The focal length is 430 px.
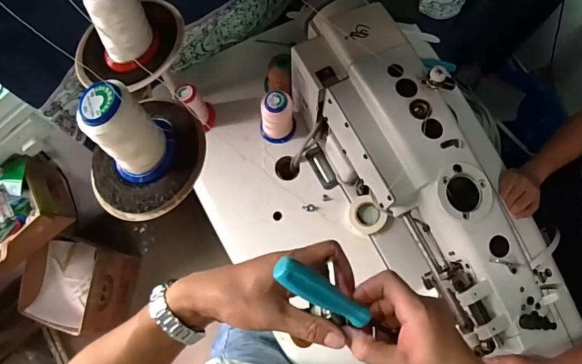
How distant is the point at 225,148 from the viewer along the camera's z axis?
0.755 m

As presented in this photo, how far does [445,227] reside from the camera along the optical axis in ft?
1.747

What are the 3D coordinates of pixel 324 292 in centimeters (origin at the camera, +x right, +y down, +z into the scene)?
(2.5, 8.5, 32.6)

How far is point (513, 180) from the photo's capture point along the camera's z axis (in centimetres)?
70.0

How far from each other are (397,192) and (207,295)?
0.295 metres

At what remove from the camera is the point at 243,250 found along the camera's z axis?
2.417 ft

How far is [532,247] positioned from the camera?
0.715m

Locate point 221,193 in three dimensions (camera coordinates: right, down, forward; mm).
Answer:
(-121, 17, 745)

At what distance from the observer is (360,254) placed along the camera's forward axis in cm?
71.0

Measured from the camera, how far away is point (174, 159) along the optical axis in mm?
404

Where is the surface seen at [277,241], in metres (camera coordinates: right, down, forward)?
(-0.023, 0.100, 0.729)

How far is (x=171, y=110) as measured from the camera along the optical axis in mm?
418

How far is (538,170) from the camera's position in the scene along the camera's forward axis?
733mm

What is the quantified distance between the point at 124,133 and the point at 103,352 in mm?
195
